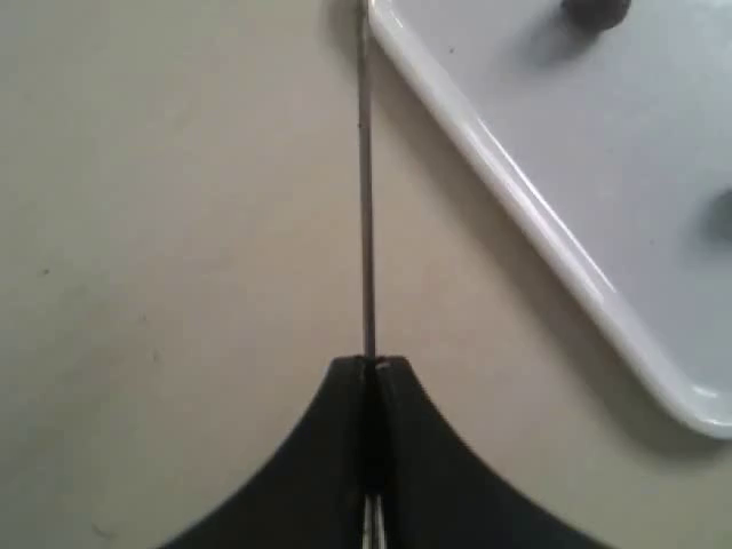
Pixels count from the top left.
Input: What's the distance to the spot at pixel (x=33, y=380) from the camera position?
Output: The camera sees the spot at pixel (x=33, y=380) at a depth of 23.1 centimetres.
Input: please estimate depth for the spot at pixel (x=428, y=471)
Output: The camera sees the spot at pixel (x=428, y=471) at a depth of 7.5 centimetres.
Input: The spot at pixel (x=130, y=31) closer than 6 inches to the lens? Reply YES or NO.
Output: NO
